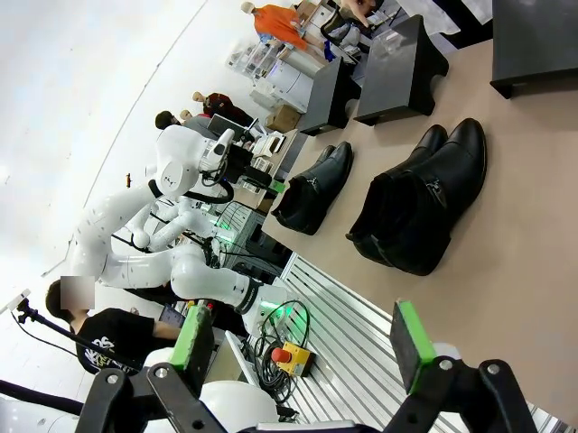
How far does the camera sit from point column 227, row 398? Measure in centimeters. 30cm
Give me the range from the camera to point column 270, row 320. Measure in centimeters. 104cm
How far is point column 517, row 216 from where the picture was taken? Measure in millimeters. 352mm
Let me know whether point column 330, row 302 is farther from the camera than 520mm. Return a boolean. true
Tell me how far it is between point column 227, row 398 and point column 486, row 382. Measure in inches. 11in
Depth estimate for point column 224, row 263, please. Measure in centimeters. 210cm
